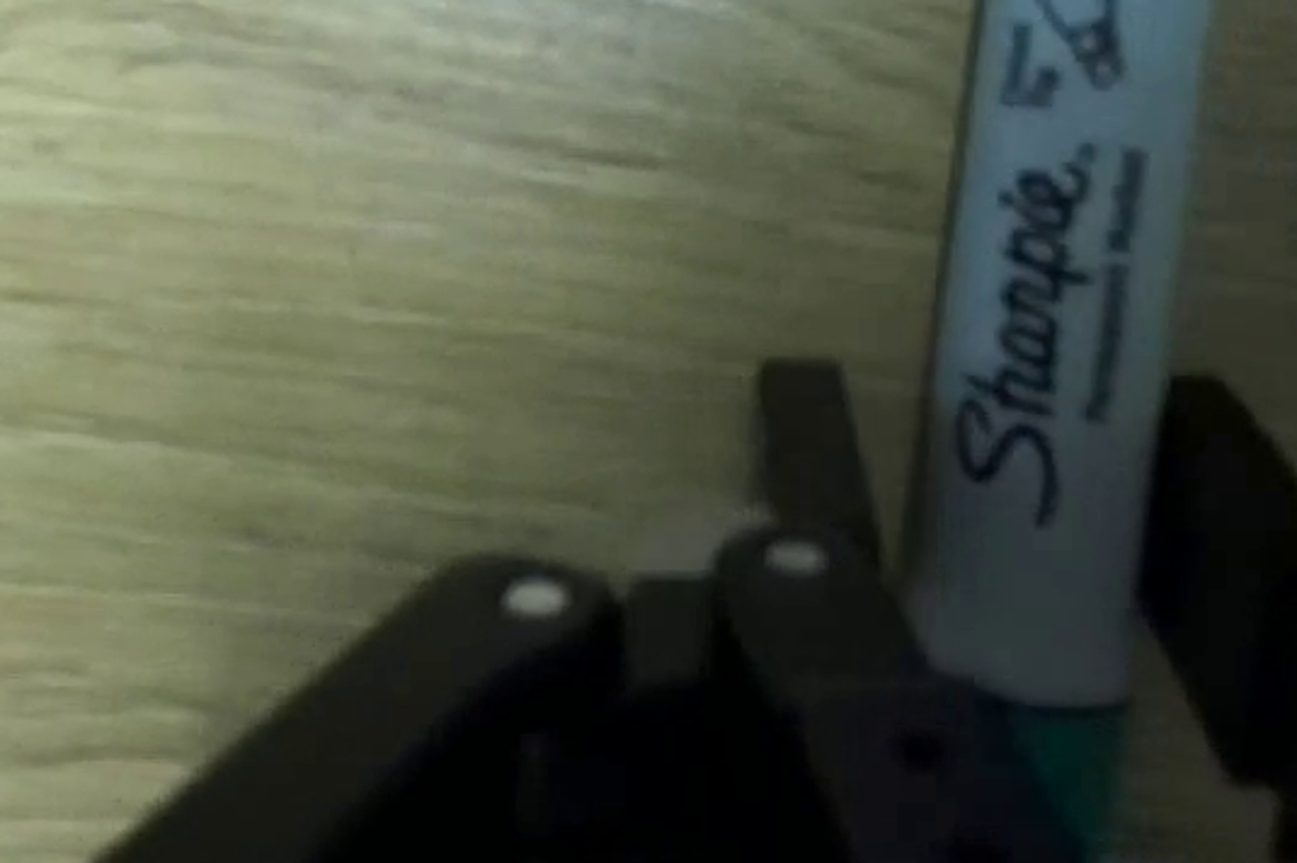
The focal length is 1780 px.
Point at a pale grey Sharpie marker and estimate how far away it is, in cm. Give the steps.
Position in the image: (1075, 175)
Opposite edges: (940, 266), (1176, 295)
Apparent size = sqrt((1176 - 940)^2 + (295 - 266)^2) = 238 px
Real size ≈ 2.1 cm
Distance = focal length * real size / apparent size = 1780 * 2.1 / 238 = 15.7 cm
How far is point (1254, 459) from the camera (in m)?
0.148
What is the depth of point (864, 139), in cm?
17.4
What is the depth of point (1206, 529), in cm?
14.9
